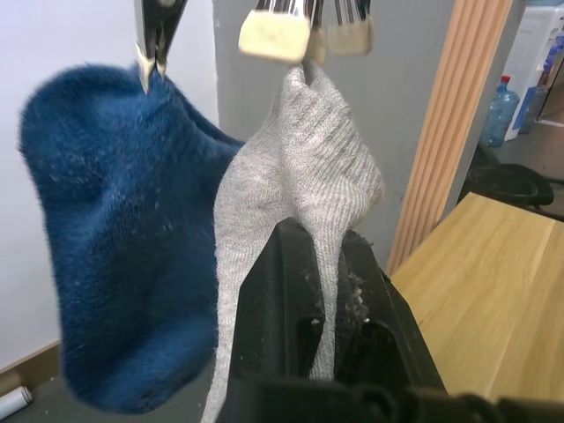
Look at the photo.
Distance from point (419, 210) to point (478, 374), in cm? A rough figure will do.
26 cm
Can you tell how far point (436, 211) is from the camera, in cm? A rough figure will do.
47 cm
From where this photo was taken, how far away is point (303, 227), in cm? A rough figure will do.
8 cm
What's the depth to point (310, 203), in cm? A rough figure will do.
8 cm
